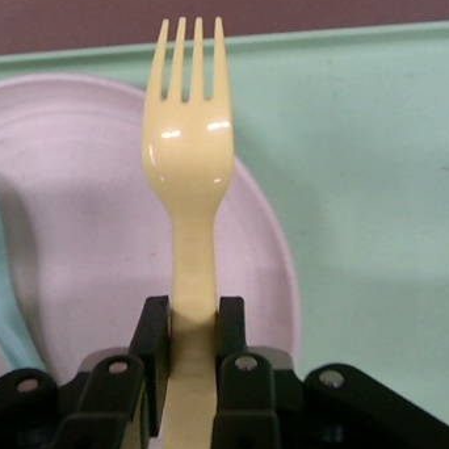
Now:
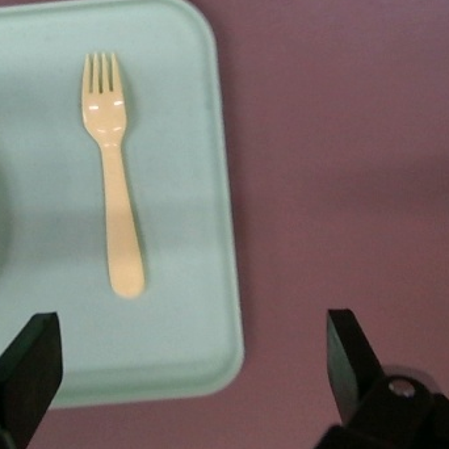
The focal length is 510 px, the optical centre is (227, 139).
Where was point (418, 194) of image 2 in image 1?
out of view
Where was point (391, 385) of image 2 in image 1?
on the gripper
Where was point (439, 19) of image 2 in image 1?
out of view
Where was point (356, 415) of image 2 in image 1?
on the gripper
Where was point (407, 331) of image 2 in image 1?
out of view
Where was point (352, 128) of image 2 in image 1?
out of view
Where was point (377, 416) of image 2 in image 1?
on the gripper
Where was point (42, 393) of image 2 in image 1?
on the gripper
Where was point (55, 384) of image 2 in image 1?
on the gripper
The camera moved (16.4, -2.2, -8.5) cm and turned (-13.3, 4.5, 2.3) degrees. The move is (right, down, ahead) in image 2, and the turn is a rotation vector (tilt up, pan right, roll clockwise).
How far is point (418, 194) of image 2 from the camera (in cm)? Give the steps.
Match in image 1: out of view, so can't triangulate
Depth by eye ≈ 32.4 cm
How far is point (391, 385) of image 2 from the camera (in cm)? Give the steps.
Match in image 1: it moves with the camera, so can't triangulate
Depth by eye ≈ 10.7 cm
